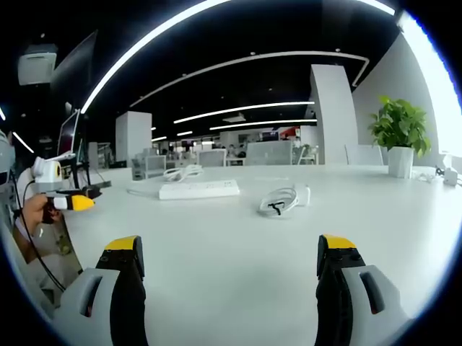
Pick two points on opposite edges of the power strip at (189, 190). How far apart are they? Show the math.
Actual span ≈ 21.3 cm
Edge pixels: (158, 192), (238, 187)
Span in the image = √((238 − 158)² + (192 − 187)²) = 80 px
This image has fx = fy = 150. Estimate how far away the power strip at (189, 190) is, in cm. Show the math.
Depth = focal length × actual span / span in the image = 150 × 21.3 / 80 = 39.9 cm
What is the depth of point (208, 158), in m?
2.151
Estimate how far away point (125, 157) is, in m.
3.770
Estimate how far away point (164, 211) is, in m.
0.286
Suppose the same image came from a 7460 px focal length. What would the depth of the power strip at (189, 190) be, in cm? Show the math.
Depth = focal length × actual span / span in the image = 7460 × 21.3 / 80 = 1986.2 cm
